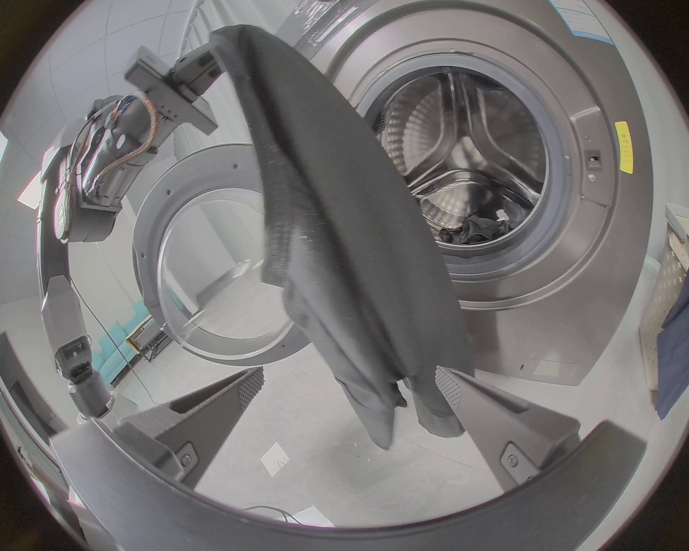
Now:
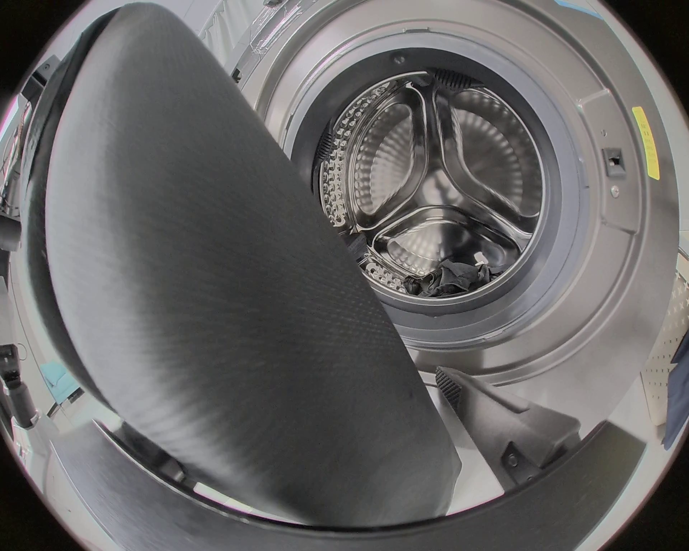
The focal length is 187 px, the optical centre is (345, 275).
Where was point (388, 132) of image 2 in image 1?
[419, 101]
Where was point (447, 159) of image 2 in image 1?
[474, 129]
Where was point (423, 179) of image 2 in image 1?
[452, 145]
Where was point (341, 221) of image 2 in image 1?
hidden
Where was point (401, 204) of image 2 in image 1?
[433, 166]
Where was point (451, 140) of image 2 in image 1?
[477, 115]
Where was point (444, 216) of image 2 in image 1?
[470, 178]
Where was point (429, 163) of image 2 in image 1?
[457, 130]
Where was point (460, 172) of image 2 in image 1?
[485, 140]
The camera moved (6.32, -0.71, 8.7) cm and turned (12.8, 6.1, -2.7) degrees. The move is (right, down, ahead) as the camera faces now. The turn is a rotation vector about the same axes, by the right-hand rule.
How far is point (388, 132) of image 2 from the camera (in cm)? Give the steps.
Match in image 1: (419, 101)
Lens distortion: too large to triangulate
Estimated depth ≈ 37.8 cm
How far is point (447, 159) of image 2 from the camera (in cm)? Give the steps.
Match in image 1: (474, 129)
Lens distortion: too large to triangulate
Estimated depth ≈ 31.8 cm
